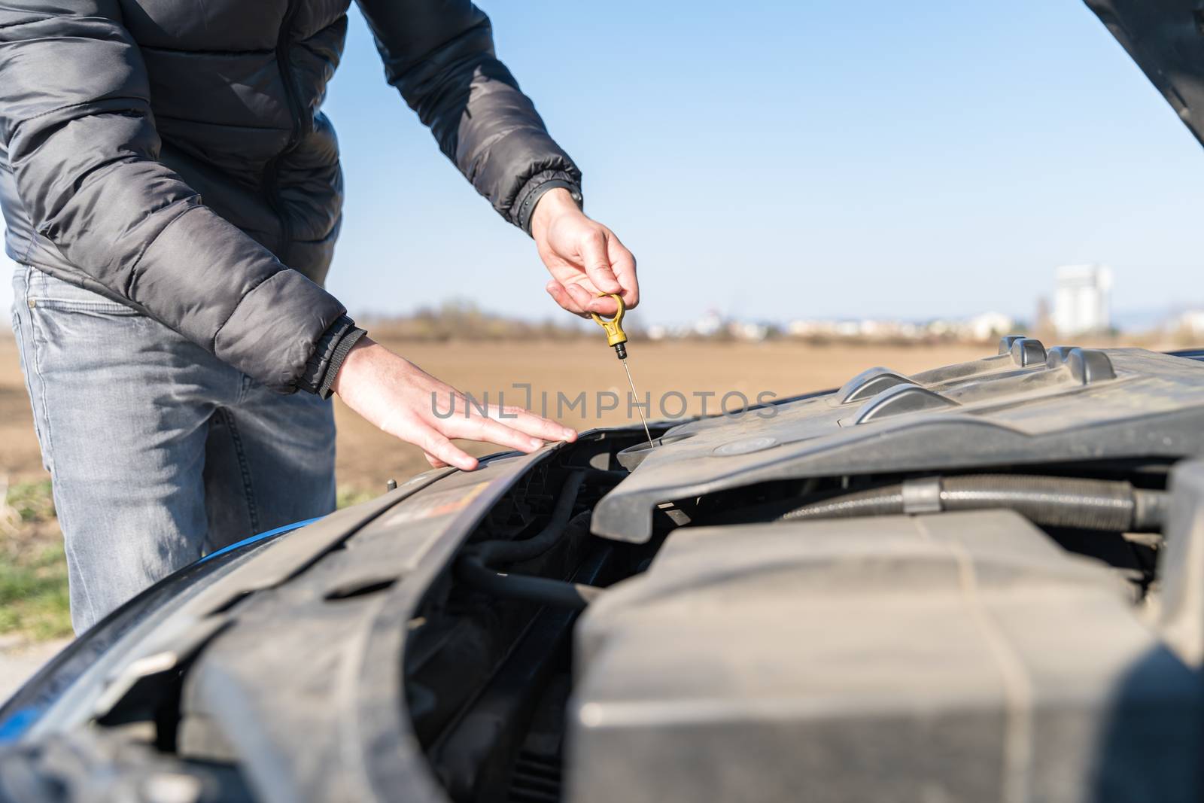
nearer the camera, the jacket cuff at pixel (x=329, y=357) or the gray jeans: The jacket cuff.
